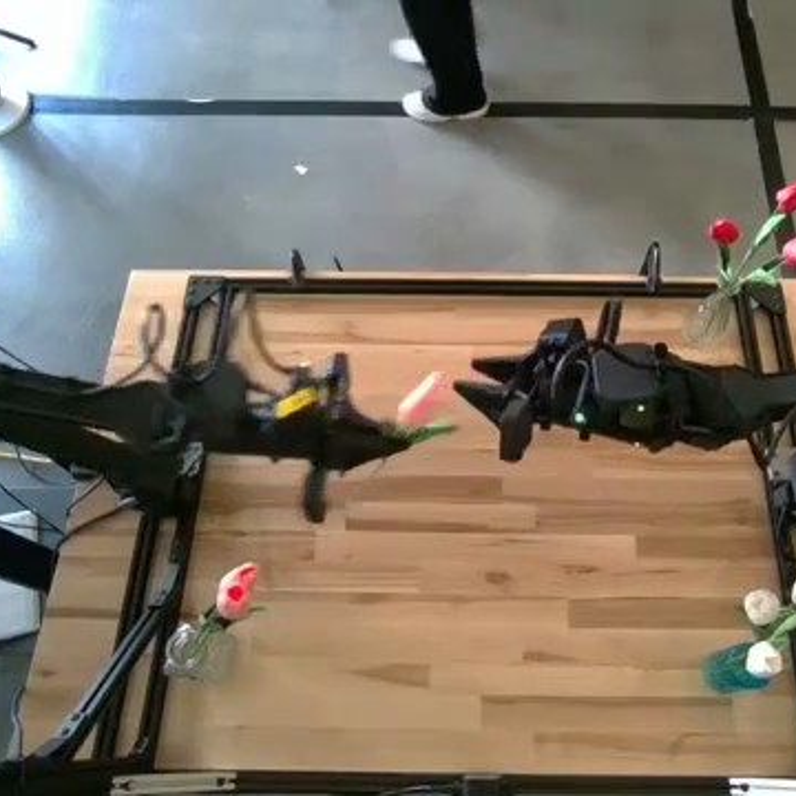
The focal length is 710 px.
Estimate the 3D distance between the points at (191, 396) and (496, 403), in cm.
28.8
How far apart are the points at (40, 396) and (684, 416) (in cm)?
62.3
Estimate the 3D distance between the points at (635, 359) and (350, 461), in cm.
31.5
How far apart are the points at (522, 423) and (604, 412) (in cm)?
9.3
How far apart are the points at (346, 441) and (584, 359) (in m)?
0.25
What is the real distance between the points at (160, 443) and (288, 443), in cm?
12.5
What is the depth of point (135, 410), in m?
0.71
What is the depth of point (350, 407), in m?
0.73
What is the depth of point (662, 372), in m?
0.60
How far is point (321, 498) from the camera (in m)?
0.67
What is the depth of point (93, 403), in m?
0.71
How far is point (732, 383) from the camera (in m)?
0.66
